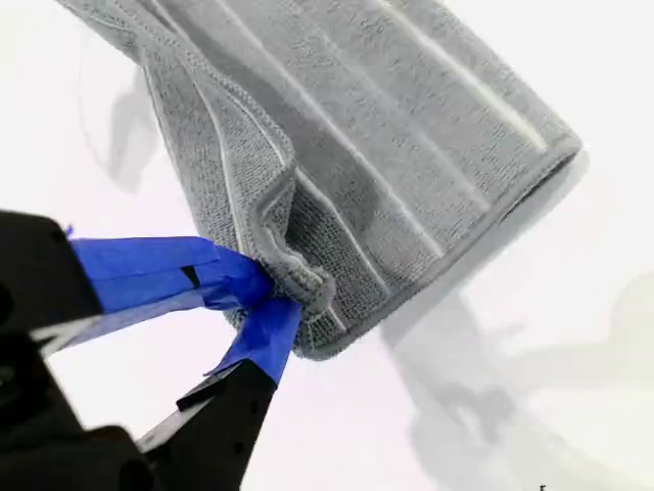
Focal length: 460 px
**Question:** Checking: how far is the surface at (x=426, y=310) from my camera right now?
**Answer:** 21.9 cm

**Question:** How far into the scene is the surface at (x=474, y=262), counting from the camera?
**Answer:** 20.7 cm

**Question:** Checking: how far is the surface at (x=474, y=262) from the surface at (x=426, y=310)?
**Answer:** 3.2 cm

